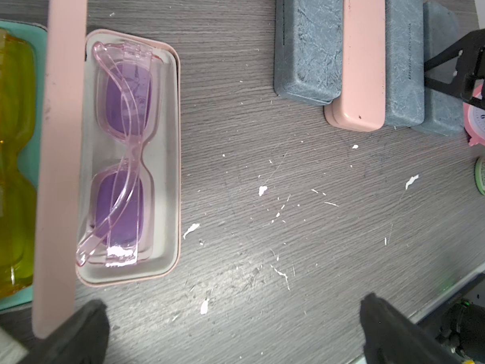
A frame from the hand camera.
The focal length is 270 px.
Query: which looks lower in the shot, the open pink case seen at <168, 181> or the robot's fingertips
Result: the robot's fingertips
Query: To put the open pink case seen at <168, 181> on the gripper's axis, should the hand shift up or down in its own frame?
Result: down
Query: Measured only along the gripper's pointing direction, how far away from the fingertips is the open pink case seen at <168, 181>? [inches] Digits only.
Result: 4.8
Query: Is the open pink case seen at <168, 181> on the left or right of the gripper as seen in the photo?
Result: left
